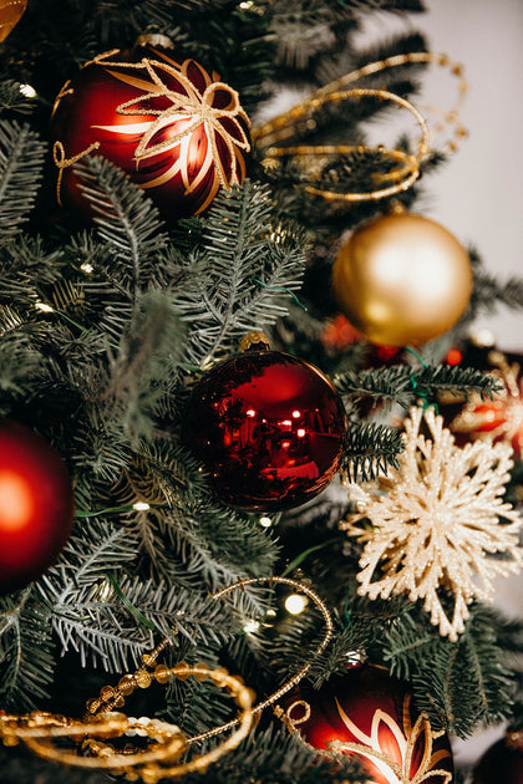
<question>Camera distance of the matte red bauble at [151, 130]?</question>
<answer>36.4 centimetres</answer>
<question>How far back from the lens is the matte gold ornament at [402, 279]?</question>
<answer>46.9 centimetres</answer>
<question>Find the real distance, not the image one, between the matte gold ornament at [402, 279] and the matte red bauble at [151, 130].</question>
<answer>18.0 centimetres</answer>
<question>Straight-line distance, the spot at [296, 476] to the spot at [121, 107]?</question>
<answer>19.0 centimetres</answer>
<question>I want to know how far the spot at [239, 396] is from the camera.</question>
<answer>35.8 centimetres</answer>
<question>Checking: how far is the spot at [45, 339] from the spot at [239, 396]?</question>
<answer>9.5 centimetres</answer>
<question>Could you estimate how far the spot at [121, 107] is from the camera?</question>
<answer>36.4 centimetres</answer>
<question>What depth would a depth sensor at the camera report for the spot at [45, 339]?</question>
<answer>36.4 centimetres</answer>
